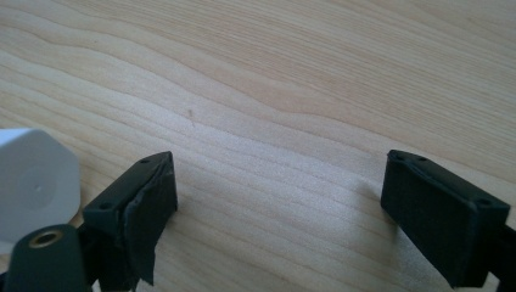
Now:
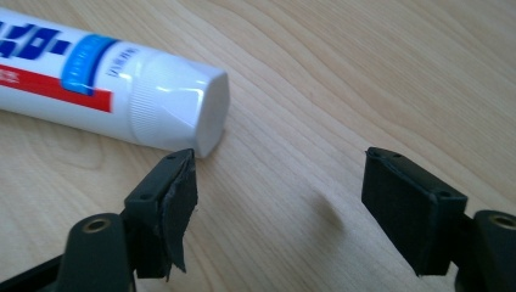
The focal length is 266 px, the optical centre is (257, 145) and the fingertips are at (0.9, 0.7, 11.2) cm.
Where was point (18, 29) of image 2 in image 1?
out of view
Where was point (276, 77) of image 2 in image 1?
[147, 105]
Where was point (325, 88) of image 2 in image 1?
[206, 99]
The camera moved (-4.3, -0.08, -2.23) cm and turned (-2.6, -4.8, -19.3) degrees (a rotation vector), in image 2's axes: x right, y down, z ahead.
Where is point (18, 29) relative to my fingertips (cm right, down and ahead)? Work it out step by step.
In image 1: out of view, so can't triangulate
Estimated depth ≈ 10.5 cm
Right of the camera = (x − centre x) × depth ÷ focal length = (18 − 257) × 10.5 ÷ 266 = -9.4 cm
Down from the camera = (y − centre y) × depth ÷ focal length = (29 − 145) × 10.5 ÷ 266 = -4.6 cm
From the fingertips = (right, down, depth) − fingertips = (-9.4, -4.6, 10.5) − (0.9, 0.7, 11.2) = (-10.3, -5.3, -0.7) cm
Would closing now pinch that exact spot? no
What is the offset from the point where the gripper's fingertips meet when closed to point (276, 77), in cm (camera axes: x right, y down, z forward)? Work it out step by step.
In image 1: (147, 105)
Lens distortion: small
With the camera's turn undone = (147, 105) rotated by (2.6, 4.8, 19.3) degrees = (192, 64)
Disparity in x = 192 − 276 = -84 px
Pixels from centre = 192 − 257 = -65 px
Depth = (focal length × move right − pixels from centre × move ahead) ÷ disparity = (266 × (-4.3) − (-65) × (-2.23)) ÷ (-84) = (-1143.8 − 144.95) ÷ (-84) = -1288.75 ÷ (-84) = 15.3 cm
Right of the camera = (x − centre x) × depth ÷ focal length = (276 − 257) × 15.3 ÷ 266 = 1.1 cm
Down from the camera = (y − centre y) × depth ÷ focal length = (77 − 145) × 15.3 ÷ 266 = -3.9 cm
From the fingertips = (right, down, depth) − fingertips = (1.1, -3.9, 15.3) − (0.9, 0.7, 11.2) = (0.2, -4.6, 4.1) cm
Would closing now pinch that exact spot? no
